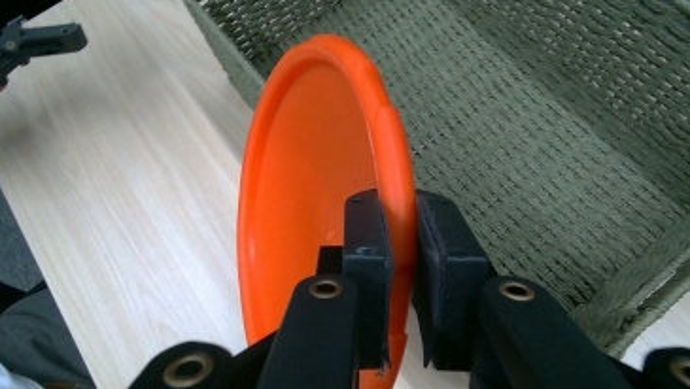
Distance from camera to the point at [271, 121]: does it exceed 10 centimetres? Answer yes or no.
Yes
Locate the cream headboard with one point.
No cream headboard in view, so I can't say.
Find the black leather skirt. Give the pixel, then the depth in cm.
This image doesn't seem to have a black leather skirt in it.
Tell me the distance between the point at [218, 316] and the point at [89, 197]. Answer in a sentence.
The point at [218, 316] and the point at [89, 197] are 18.2 centimetres apart.
Give the pixel coordinates of the basket.
[560, 89]
